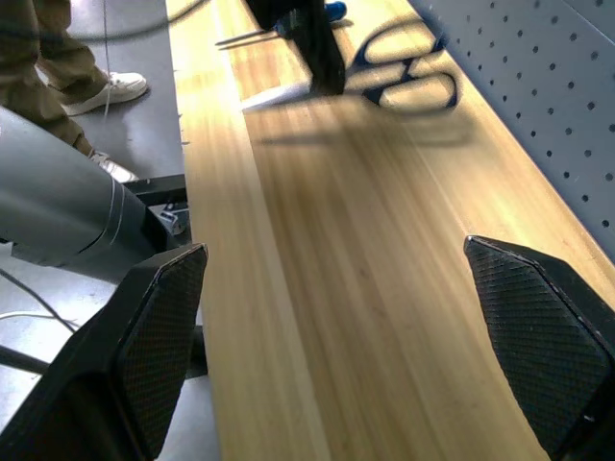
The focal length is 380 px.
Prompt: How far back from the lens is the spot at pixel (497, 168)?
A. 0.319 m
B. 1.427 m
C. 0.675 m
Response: A.

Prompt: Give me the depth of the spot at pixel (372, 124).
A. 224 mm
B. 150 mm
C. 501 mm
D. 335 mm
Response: D.

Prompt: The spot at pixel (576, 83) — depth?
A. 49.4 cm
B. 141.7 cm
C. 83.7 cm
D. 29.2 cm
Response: D.

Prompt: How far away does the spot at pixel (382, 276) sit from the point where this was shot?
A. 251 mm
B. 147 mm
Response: A.

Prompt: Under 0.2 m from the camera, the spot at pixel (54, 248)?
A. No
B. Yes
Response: A.

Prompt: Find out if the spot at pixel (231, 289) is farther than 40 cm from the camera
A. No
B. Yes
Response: A.

